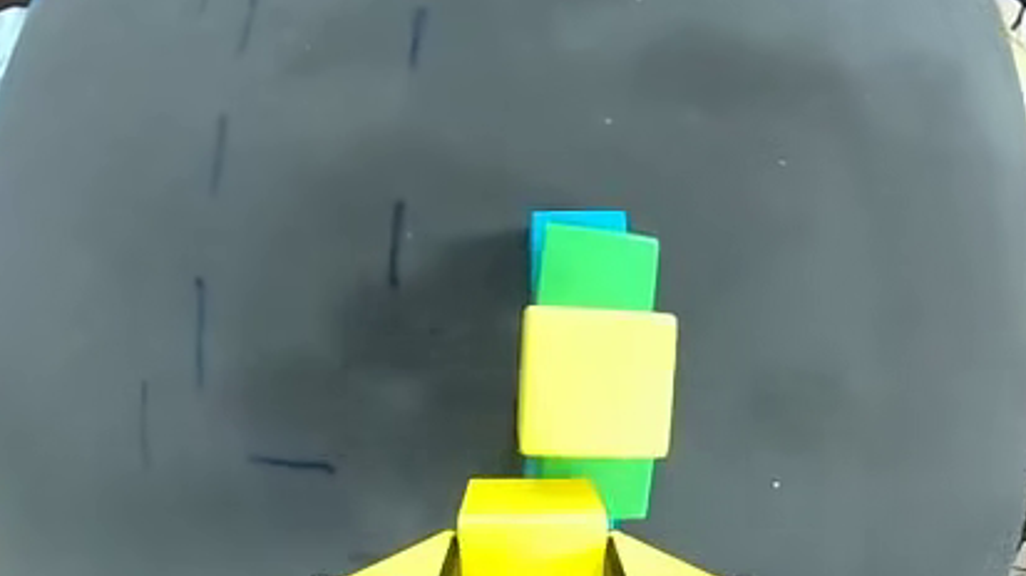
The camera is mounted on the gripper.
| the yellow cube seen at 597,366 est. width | 3.1 cm |
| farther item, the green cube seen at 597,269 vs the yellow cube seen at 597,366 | The green cube |
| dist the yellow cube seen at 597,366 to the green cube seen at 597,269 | 3.9 cm |
